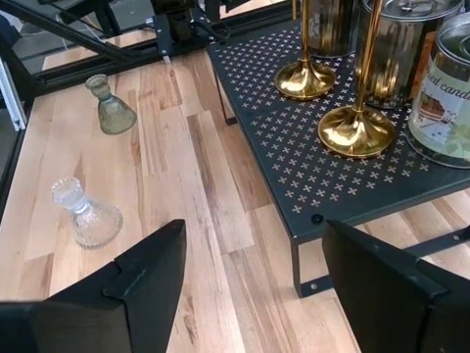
If we moved the brass stick at (357, 107) instead of the camera, which way sideways would it need to go to be horizontally centred in the photo?
(a) left
(b) right
=> a
Could the fingertips reach the brass candlestick at (355, 128) only by traveling more than 0.3 meters in a straight line?
(a) No
(b) Yes
=> a
robot gripper, reach the brass stick at (357, 107): which vertical image direction?
(a) up
(b) down
=> a
Moving forward 0.4 meters, would the gripper's fingertips go farther than the brass stick at (357, 107)?
(a) No
(b) Yes
=> b
